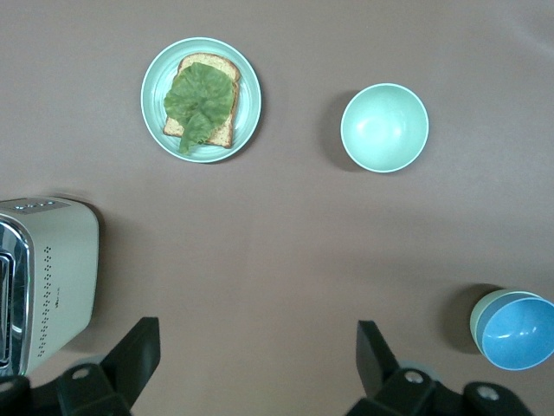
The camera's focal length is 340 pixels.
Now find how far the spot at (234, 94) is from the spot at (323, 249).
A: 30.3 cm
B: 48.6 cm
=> A: 30.3 cm
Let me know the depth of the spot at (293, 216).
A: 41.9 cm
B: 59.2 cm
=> B: 59.2 cm
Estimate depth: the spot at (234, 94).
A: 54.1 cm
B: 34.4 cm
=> A: 54.1 cm
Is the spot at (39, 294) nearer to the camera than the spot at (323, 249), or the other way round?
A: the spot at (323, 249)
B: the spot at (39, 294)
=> B: the spot at (39, 294)
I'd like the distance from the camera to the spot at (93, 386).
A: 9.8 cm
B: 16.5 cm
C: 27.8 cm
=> A: 9.8 cm
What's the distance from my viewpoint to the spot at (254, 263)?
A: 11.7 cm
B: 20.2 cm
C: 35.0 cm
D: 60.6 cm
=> D: 60.6 cm
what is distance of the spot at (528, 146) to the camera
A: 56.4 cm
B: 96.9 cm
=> A: 56.4 cm
